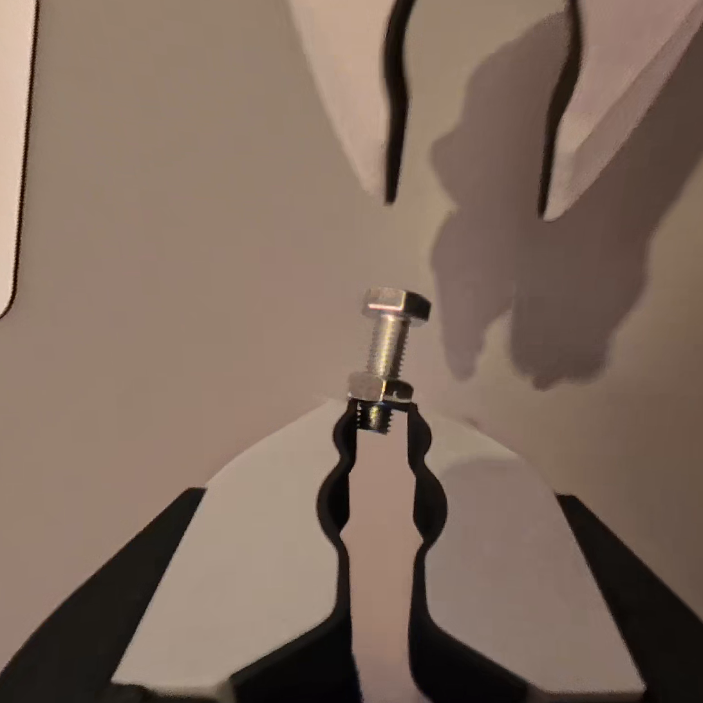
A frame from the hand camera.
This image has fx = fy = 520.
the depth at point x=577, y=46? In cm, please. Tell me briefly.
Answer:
The picture puts point x=577, y=46 at a depth of 10.7 centimeters.
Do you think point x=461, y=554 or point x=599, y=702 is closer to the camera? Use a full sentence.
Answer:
Between point x=461, y=554 and point x=599, y=702, the one more in the foreground is point x=599, y=702.
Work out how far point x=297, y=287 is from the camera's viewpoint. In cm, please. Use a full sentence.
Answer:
Seen from the camera, point x=297, y=287 lies at a depth of 32.0 centimeters.
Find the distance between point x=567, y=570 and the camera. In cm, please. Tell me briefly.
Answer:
The depth of point x=567, y=570 is 7.3 centimeters.
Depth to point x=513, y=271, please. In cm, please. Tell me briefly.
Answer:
From the lens, point x=513, y=271 is about 28.3 centimeters away.
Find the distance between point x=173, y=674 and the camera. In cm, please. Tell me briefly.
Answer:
Point x=173, y=674 has a depth from the camera of 5.9 centimeters.
